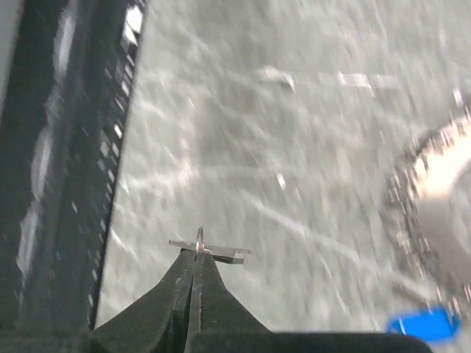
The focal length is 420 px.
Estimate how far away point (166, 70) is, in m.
0.35
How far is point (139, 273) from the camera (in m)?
0.34
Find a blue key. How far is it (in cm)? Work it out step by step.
Position in the image: (431, 325)
Edges: (387, 326), (459, 326)
Span in pixels = 459 − 387 = 72 px
Real span ≈ 4.7 cm
Depth = focal length × real span / span in pixels = 420 × 4.7 / 72 = 27.4 cm
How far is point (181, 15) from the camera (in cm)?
35.4
